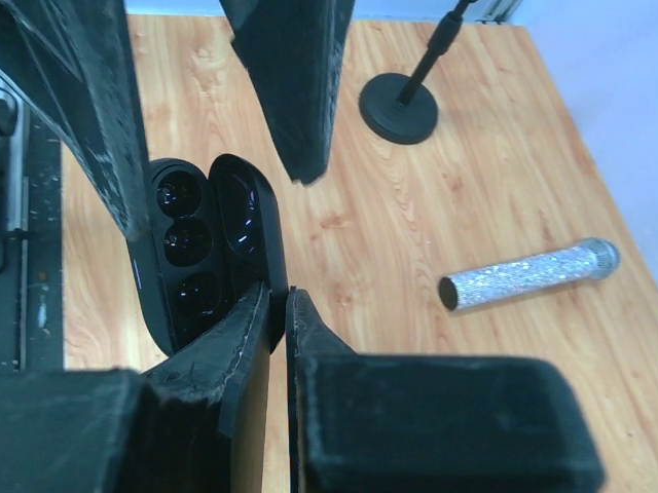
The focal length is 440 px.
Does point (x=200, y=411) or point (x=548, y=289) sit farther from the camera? point (x=548, y=289)
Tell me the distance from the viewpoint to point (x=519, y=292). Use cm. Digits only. 50.7
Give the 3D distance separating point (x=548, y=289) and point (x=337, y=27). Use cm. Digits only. 52.0
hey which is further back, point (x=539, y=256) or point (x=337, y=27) point (x=539, y=256)
